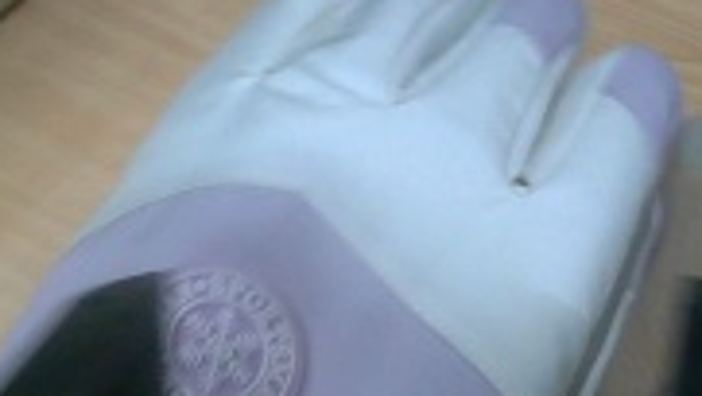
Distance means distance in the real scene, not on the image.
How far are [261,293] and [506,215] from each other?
45 millimetres

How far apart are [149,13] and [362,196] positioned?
174 mm

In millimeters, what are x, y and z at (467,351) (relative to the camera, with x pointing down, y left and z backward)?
(25, -19, -136)

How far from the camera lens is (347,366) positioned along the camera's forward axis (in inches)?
5.34

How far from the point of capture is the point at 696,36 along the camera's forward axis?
0.289m

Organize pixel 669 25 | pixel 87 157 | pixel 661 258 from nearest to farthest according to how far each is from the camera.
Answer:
pixel 661 258
pixel 87 157
pixel 669 25

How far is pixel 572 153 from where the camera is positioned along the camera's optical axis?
0.162m

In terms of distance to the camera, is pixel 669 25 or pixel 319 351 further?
pixel 669 25

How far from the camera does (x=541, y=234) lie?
0.487ft

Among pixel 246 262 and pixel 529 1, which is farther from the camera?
pixel 529 1

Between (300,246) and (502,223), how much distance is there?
36mm

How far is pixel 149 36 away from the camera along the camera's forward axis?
0.952 feet

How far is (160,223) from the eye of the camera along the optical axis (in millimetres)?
149

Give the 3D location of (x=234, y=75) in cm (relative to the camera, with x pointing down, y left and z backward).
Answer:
(-2.5, 2.4, -18.1)

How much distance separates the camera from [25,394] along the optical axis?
71 mm

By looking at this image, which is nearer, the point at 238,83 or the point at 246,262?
the point at 246,262

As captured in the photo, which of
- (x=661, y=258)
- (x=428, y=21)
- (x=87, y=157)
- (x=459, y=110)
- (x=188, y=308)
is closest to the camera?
(x=188, y=308)

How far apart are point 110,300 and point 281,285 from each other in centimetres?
5.3

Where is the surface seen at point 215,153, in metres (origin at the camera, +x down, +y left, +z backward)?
(-0.008, 0.026, -0.160)

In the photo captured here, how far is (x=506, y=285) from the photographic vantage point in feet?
0.468

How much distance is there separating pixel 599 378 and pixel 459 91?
77mm

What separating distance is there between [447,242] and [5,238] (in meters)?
0.145

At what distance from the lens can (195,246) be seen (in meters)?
0.143
